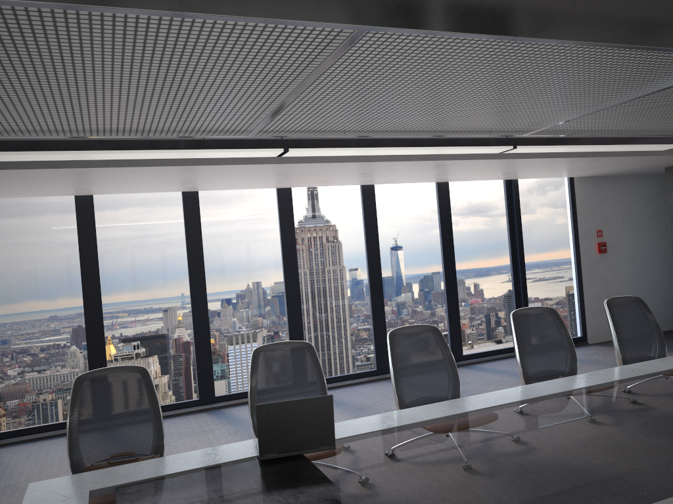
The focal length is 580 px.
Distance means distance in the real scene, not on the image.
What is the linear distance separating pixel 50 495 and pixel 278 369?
141 centimetres

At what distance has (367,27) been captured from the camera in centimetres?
157

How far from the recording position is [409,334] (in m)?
3.88

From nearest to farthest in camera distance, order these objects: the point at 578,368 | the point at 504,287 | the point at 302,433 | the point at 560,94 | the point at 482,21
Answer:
1. the point at 482,21
2. the point at 560,94
3. the point at 302,433
4. the point at 578,368
5. the point at 504,287

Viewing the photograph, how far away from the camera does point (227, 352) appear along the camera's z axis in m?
6.95

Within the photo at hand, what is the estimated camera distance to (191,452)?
2952 mm

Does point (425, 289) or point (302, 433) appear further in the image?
point (425, 289)

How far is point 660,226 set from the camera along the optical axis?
31.2ft

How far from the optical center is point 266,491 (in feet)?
7.81

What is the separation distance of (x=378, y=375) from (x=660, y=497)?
5688mm

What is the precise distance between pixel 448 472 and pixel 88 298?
5116 mm

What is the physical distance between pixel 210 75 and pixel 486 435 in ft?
6.86

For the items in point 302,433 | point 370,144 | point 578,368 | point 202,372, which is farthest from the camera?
point 578,368

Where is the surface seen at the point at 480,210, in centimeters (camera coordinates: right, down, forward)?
(207, -60, 834)

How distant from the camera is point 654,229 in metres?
9.45

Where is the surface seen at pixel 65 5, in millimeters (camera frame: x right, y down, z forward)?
(-601, -547, 1292)

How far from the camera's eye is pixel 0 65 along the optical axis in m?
1.67

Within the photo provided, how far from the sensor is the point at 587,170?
26.2ft

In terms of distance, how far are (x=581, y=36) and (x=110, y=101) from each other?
1.62 m

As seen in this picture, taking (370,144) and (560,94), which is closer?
(560,94)

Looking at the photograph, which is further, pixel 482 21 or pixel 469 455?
pixel 469 455

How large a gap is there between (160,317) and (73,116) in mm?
4702

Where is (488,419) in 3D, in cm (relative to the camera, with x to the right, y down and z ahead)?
(81, 89, 310)
